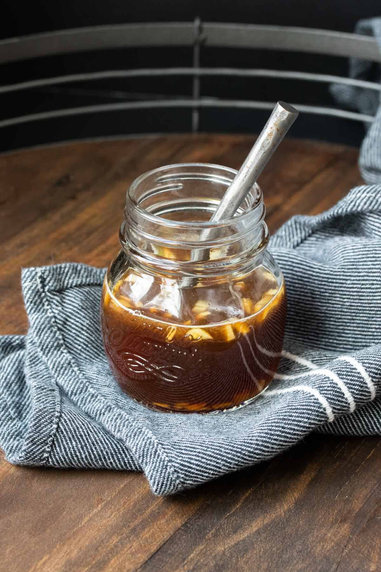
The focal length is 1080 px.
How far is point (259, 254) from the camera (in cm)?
54.9
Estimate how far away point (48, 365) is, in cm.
57.7
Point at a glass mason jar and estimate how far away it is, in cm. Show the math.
Position in the image: (193, 297)
Edges: (186, 165), (198, 411)
Size in pixels = √((198 − 186)² + (411 − 165)²) = 246 px
Physical size ≈ 12.4 cm
Depth = focal length × physical size / size in pixels = 1080 × 12.4 / 246 = 54.4 cm
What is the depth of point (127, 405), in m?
0.560
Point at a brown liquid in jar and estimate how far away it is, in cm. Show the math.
Position in the image: (193, 340)
Edges: (105, 343), (282, 338)
Size in pixels = √((282 − 105)² + (343 − 338)²) = 177 px
Physical size ≈ 8.8 cm
Depth = focal length × physical size / size in pixels = 1080 × 8.8 / 177 = 53.7 cm
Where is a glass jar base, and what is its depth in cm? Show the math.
Position in the image: (201, 412)
Edges: (136, 402), (265, 391)
Size in pixels = √((265 − 136)² + (402 − 391)²) = 129 px
Physical size ≈ 6.7 cm
Depth = focal length × physical size / size in pixels = 1080 × 6.7 / 129 = 56.1 cm
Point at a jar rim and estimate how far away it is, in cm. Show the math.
Position in the image: (190, 223)
Edges: (125, 195), (261, 204)
Size in pixels = √((261 − 125)² + (204 − 195)²) = 136 px
Physical size ≈ 6.6 cm
Depth = focal length × physical size / size in pixels = 1080 × 6.6 / 136 = 52.4 cm
